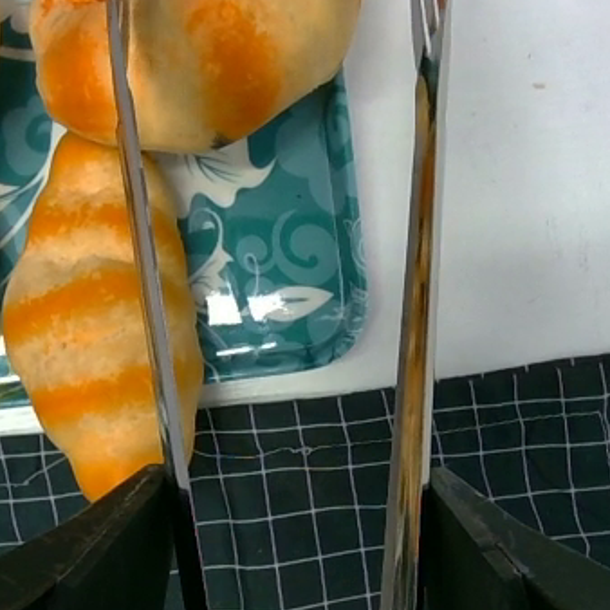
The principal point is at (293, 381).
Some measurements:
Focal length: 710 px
With the camera at the origin and axes x right, y down, z forward, what are the coordinates of the bread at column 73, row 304 in mm?

-66, -23, 214

